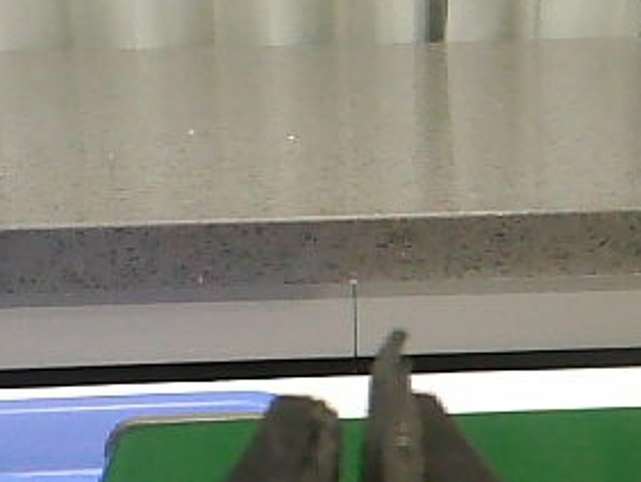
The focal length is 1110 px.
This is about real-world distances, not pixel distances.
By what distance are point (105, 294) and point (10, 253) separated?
56mm

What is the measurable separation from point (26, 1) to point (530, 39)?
1.743 feet

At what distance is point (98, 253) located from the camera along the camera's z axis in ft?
2.03

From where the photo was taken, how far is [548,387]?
61.5cm

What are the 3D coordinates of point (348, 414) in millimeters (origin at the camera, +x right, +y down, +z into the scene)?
(15, 92, 596)

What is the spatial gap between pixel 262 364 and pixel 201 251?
80 mm

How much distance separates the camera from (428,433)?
0.11 m

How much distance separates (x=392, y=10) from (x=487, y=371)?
2.012ft

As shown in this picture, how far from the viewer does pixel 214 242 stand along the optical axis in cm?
61.6

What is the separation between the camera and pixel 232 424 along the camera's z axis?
17.72 inches

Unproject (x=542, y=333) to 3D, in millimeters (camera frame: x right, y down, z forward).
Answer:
(126, 52, 633)

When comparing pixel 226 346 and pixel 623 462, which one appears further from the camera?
pixel 226 346

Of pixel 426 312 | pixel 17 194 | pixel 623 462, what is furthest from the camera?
pixel 17 194

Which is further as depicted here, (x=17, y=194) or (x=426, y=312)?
(x=17, y=194)

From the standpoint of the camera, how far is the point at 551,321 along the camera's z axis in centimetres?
62.9

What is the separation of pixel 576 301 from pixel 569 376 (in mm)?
43

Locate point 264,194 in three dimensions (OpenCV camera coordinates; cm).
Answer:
(-3.3, -2.8, 66.0)

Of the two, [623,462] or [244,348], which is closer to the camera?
[623,462]

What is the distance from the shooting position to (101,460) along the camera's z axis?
548 millimetres

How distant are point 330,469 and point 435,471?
0.040 ft

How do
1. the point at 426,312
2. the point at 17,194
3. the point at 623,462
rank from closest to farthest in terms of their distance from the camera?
the point at 623,462 → the point at 426,312 → the point at 17,194

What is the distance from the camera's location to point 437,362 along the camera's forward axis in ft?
2.12

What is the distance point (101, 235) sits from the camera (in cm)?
61.5
